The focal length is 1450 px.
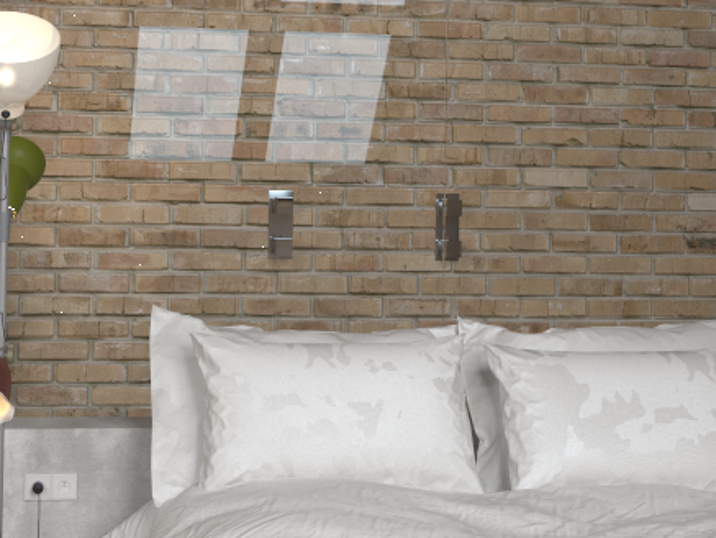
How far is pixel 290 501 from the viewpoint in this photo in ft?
11.1

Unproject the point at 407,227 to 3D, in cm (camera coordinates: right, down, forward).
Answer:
(14, -12, 428)

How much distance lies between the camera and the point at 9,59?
3.62m

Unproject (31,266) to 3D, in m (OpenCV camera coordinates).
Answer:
(-0.92, -0.01, 4.03)

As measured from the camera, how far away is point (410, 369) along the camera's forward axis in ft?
12.3

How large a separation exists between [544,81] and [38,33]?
156 cm

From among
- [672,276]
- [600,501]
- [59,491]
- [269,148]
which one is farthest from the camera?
[672,276]

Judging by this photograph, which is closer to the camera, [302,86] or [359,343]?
[359,343]

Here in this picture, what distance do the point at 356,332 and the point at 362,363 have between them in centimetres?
55

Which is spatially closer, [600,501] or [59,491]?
[600,501]

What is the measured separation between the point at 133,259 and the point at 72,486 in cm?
66

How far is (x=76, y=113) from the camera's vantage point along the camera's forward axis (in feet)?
13.3

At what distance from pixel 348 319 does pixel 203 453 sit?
796 mm

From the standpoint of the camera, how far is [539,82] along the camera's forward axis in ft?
14.3

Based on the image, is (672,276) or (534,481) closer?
(534,481)

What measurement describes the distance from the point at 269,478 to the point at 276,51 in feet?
4.19

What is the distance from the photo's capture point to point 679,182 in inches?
176

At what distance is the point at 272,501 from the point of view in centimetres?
338

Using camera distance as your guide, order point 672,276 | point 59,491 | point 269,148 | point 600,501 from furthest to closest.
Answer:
1. point 672,276
2. point 269,148
3. point 59,491
4. point 600,501

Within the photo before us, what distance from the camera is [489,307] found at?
436 centimetres

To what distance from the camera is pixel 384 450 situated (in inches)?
143

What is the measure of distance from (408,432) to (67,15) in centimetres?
150

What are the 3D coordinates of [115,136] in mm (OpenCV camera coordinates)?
(-687, -373, 4071)
